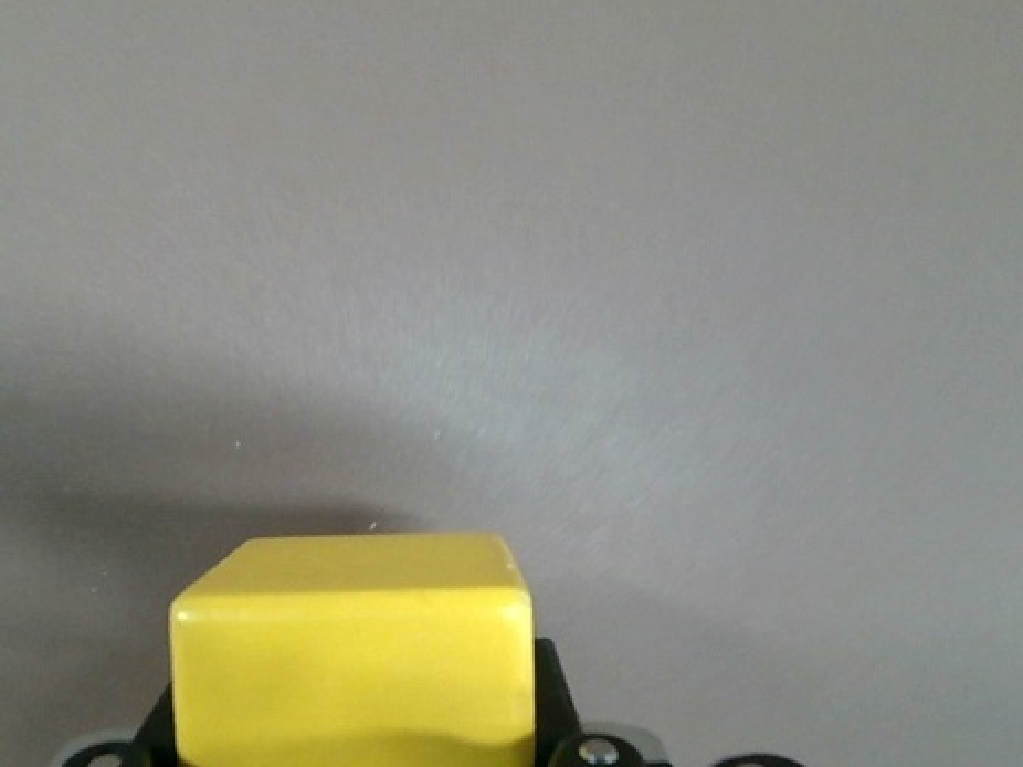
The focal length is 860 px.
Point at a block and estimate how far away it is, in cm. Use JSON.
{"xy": [350, 719], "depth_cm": 11.5}
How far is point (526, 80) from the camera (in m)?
0.221
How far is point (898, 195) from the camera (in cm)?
22.8
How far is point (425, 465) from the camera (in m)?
0.213
